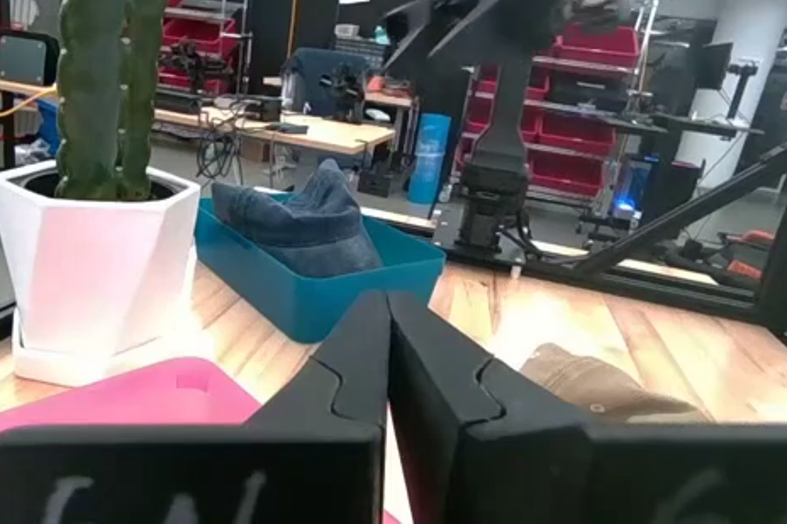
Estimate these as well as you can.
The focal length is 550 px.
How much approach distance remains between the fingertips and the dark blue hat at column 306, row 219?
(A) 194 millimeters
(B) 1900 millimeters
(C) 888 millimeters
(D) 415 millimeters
(D)
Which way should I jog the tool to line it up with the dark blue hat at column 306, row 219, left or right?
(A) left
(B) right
(A)
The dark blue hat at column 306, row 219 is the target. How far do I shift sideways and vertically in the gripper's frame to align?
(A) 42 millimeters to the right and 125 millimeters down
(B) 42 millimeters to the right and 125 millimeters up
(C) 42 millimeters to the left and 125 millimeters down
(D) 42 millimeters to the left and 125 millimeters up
(C)
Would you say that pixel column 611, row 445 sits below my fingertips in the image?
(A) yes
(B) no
(A)
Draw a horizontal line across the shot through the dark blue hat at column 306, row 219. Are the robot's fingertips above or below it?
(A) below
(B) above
(A)
